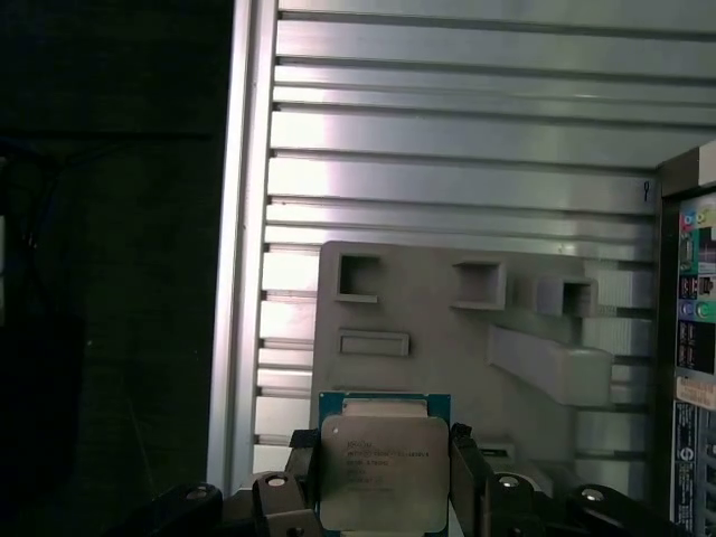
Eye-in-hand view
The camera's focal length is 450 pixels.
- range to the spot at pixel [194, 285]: 1206 millimetres
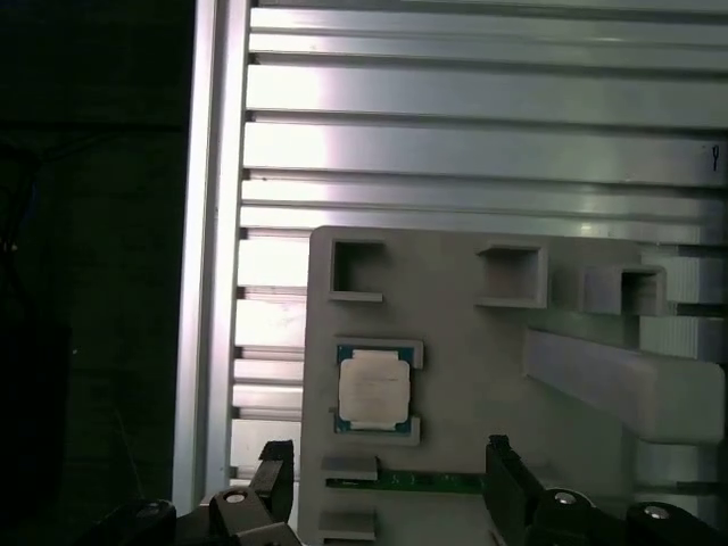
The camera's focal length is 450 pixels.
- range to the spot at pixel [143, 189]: 1143 millimetres
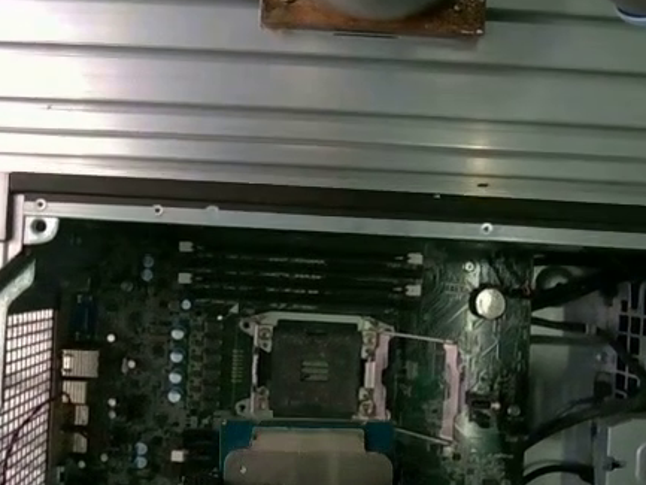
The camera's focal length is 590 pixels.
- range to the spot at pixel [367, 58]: 432 millimetres
